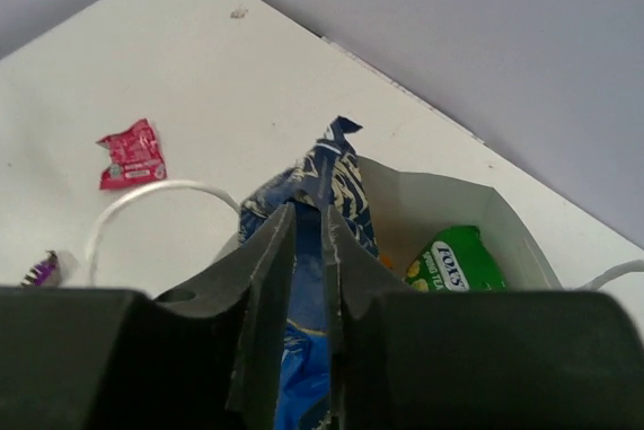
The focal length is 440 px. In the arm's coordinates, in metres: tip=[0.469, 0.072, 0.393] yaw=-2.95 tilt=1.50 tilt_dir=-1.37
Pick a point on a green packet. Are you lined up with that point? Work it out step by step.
Green packet: pixel (456, 263)
Spot straight below the gripper: (324, 270)
Gap right in the picture ~ 0.077 m
Gap up in the picture ~ 0.044 m
Picture right, in the arm's axes = (cos(yaw), sin(yaw)) = (cos(-2.95), sin(-2.95)) = (-0.982, -0.190)
Picture up, in the arm's axes = (-sin(yaw), cos(yaw)) = (0.190, -0.982)
Move = gap right * picture right + gap up * picture up = 0.077 * (-0.982, -0.190) + 0.044 * (0.190, -0.982) = (-0.067, -0.058) m
New position = tip + move = (0.469, 0.072) + (-0.067, -0.058) = (0.402, 0.014) m
Length of the move = sqrt((-0.067)**2 + (-0.058)**2) = 0.089 m
Lined up (within 0.02 m)? 0.089 >= 0.02, so no
